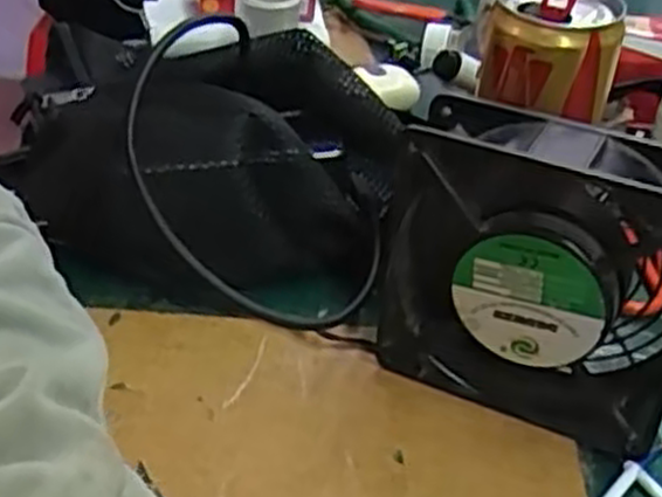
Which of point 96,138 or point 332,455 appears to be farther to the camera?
point 96,138

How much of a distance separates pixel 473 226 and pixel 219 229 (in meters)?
0.161

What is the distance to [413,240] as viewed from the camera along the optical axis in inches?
14.72

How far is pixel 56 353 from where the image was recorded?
294 millimetres

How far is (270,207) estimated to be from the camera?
445 mm

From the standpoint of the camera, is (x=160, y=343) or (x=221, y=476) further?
(x=160, y=343)

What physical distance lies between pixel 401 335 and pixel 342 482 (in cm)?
7.5

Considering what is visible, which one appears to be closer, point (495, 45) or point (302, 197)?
point (495, 45)

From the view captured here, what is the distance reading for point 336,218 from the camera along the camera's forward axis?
0.435 meters

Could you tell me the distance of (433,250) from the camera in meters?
0.368

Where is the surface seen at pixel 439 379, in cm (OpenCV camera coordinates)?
(4.7, 5.7, 39.3)

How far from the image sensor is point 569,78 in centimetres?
39.3

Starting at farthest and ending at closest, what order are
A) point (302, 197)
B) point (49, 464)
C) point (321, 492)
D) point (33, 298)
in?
point (302, 197) → point (321, 492) → point (33, 298) → point (49, 464)

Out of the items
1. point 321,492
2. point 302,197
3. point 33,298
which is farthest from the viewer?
point 302,197

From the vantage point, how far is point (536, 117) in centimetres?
35.0

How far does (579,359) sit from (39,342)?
7.86 inches

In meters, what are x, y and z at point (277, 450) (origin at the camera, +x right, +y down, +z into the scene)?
(-0.021, 0.081, 0.362)

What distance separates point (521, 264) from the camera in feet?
1.126

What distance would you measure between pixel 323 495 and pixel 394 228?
0.371 ft

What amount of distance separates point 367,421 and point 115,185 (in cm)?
17.9

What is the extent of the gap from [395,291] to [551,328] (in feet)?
0.233

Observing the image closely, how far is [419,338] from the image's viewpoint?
389mm

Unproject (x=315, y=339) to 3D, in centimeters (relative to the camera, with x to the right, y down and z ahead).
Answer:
(-0.7, 4.2, 41.7)
